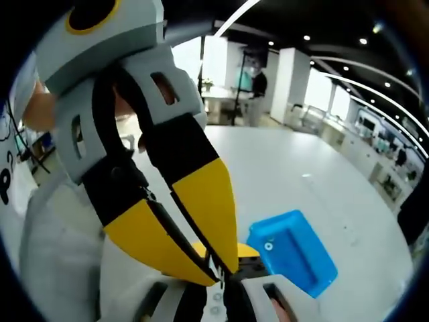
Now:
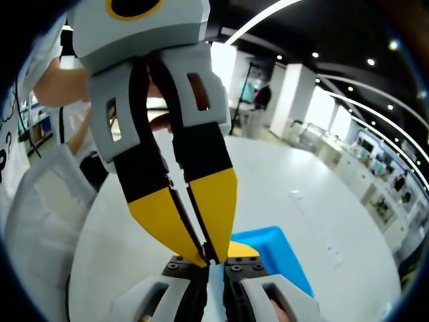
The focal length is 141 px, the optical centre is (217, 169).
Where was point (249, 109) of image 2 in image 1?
[248, 97]
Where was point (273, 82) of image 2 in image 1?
[268, 69]
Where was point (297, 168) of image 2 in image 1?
[305, 152]
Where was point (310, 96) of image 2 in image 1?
[307, 79]
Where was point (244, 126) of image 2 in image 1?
[246, 115]
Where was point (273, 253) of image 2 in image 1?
[296, 236]
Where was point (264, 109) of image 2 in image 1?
[263, 96]
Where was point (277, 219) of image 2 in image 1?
[294, 203]
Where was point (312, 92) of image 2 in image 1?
[308, 75]
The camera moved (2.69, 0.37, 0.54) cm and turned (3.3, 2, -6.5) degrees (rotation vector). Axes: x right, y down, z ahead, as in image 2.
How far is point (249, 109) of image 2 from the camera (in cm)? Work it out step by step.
In image 1: (248, 97)
Lens distortion: too large to triangulate
Depth by eye: about 193.8 cm
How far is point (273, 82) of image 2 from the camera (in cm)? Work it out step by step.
In image 1: (268, 69)
Lens distortion: too large to triangulate
Depth by eye: about 298.0 cm
